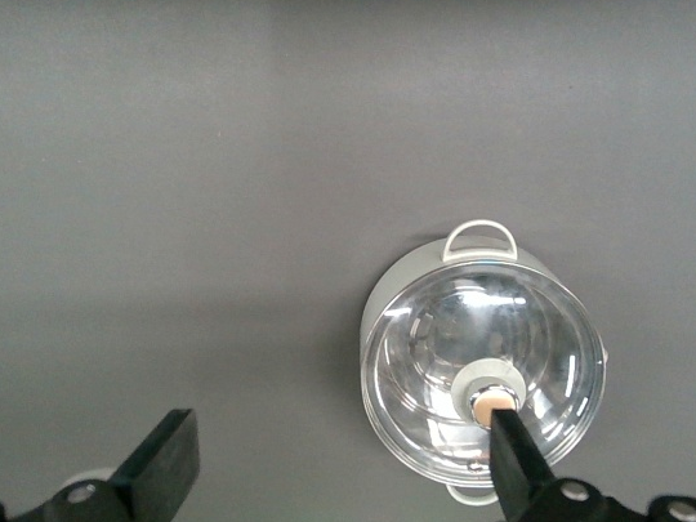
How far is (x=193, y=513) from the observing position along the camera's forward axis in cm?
69.3

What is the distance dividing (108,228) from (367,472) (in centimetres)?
45.3

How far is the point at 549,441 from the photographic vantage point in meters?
0.508

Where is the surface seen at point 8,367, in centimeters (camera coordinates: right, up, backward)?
(-43.8, -13.8, -65.8)

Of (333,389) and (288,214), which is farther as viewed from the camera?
(333,389)

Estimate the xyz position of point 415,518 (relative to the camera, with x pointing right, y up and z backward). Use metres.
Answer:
(0.092, -0.350, -0.678)

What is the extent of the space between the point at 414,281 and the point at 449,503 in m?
0.366

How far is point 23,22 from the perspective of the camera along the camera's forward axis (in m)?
0.563

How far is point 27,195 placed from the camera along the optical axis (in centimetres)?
60.7

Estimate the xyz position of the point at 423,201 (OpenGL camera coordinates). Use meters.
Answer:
(0.089, 0.070, -0.584)

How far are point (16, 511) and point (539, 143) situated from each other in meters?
0.840

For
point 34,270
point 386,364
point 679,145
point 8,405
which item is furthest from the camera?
point 8,405

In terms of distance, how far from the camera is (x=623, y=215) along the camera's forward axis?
0.574m

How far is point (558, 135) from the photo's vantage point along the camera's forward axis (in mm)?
558

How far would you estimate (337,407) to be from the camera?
647 millimetres

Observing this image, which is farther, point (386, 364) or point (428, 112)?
point (428, 112)

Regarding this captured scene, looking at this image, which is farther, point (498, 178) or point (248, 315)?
point (248, 315)

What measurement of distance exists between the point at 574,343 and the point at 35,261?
63.5 cm

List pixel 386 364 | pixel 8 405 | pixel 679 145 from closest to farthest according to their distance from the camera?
pixel 386 364 < pixel 679 145 < pixel 8 405

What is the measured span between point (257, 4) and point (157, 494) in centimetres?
54.3

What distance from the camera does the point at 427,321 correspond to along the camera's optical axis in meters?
0.591

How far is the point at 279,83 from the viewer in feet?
1.847

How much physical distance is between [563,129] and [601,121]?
1.70 inches
